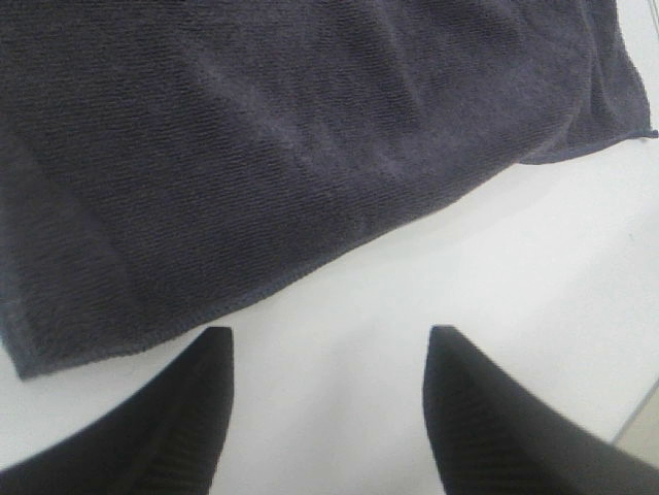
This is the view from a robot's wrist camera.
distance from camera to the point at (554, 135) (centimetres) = 25.0
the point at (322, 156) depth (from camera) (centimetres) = 18.6
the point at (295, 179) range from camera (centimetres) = 18.0
